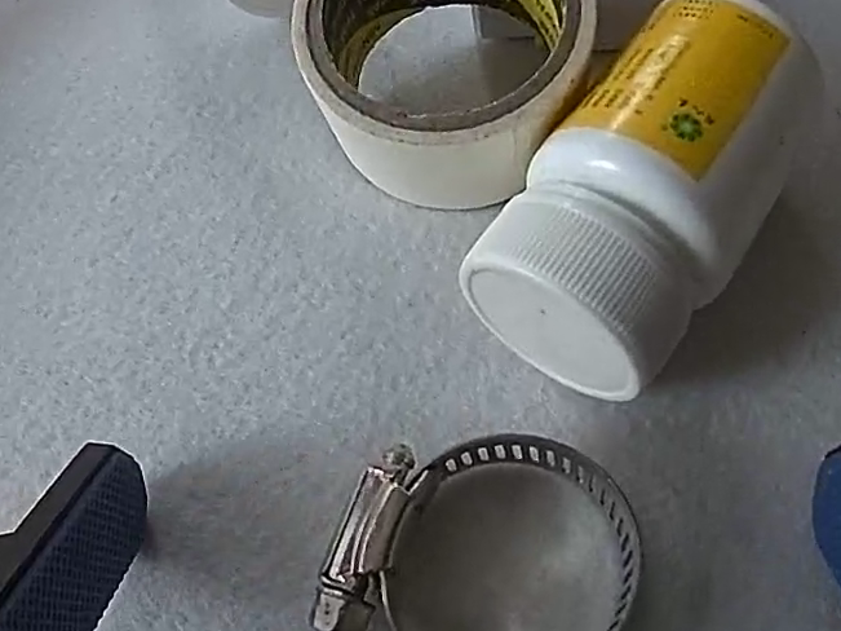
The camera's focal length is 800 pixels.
> Looking at the picture, what's the actual width of the yellow-labelled white bottle seen at (646, 185), in centimeters? Format: JSON
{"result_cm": 3.2}
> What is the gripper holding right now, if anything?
Nothing
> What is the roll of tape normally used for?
Sticking or sealing things
> Please tell me the depth of the round steel hose clamp seen at (488, 560) as seen from the camera. Answer in centimeters. Format: JSON
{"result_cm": 10.4}
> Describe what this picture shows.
A white bottle with a yellow label, a roll of pale tape and a metal hose clamp sit on a light grey surface, with dark gripper fingers at the edges.
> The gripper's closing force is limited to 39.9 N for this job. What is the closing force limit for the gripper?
The closing force limit is 39.9 N.
